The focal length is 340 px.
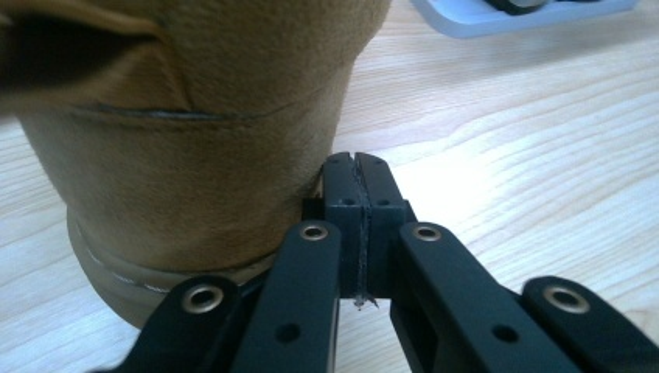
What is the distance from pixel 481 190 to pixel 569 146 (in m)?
0.080

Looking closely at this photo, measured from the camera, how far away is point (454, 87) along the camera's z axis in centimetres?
22.2

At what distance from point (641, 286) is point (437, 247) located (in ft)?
0.573

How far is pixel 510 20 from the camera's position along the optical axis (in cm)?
25.6

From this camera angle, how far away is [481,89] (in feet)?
0.739

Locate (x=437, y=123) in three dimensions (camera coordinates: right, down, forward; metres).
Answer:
(0.065, -0.038, 0.204)

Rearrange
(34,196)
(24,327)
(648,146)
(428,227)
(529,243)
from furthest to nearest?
(648,146) > (529,243) > (34,196) > (24,327) > (428,227)

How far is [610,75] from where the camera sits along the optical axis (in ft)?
0.849

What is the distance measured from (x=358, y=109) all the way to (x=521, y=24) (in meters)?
0.171

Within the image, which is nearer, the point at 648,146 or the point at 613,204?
the point at 613,204

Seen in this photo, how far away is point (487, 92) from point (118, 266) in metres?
0.228

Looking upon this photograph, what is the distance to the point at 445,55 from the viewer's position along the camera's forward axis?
236mm

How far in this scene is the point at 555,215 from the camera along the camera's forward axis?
186 millimetres

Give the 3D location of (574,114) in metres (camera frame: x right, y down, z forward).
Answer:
(0.168, -0.050, 0.230)

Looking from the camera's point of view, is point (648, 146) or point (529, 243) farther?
point (648, 146)

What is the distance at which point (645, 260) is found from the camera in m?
0.182

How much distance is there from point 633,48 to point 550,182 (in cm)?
19.1

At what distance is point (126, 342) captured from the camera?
0.409 feet

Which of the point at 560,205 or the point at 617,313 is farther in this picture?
the point at 560,205

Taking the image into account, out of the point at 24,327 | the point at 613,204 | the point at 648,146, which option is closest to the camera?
the point at 24,327

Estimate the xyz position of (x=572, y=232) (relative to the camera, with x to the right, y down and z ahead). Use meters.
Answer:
(0.132, 0.025, 0.182)

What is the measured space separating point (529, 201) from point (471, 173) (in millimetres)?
35

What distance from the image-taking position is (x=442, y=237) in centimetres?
7.6
